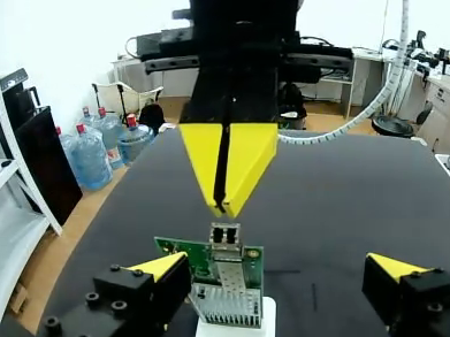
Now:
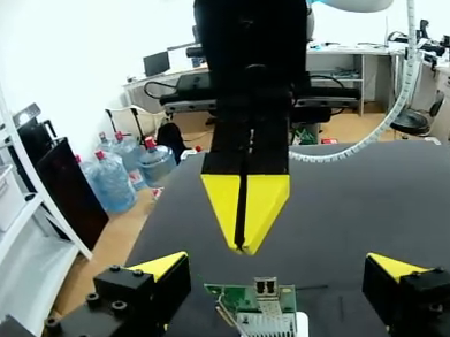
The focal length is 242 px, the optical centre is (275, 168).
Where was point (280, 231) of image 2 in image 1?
[253, 209]
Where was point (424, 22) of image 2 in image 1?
[421, 33]
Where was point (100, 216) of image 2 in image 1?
[74, 191]
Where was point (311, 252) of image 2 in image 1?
[285, 233]
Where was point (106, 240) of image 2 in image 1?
[77, 216]
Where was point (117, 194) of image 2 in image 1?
[94, 171]
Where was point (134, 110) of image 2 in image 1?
[120, 87]
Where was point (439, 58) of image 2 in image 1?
[431, 69]
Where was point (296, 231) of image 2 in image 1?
[270, 210]
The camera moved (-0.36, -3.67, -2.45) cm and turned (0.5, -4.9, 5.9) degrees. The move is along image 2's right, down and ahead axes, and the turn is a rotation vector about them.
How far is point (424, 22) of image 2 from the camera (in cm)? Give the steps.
In image 1: (421, 33)
Lens distortion: too large to triangulate
Depth by eye ≈ 152.1 cm
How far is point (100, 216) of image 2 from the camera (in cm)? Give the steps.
In image 1: (74, 191)
Lens distortion: too large to triangulate
Depth by eye ≈ 140.1 cm
